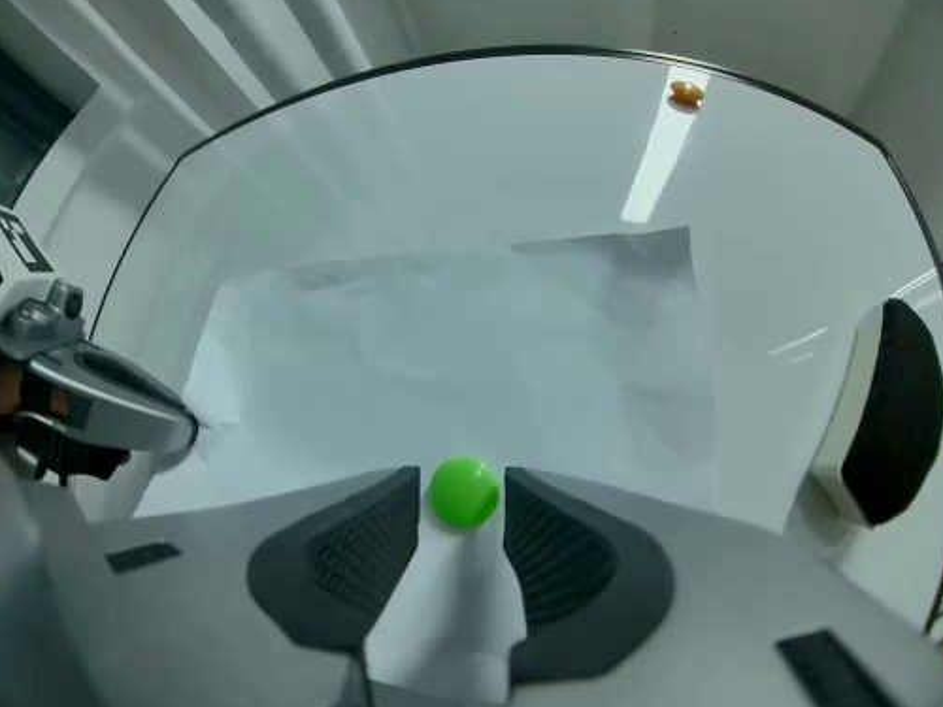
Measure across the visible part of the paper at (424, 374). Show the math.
Actual span ≈ 12.1 cm
Edges: (423, 253), (426, 479)
Span in the image = √((426 − 423)² + (479 − 253)²) = 226 px
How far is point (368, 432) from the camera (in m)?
0.13
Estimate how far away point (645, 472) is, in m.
0.10
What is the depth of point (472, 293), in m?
0.15
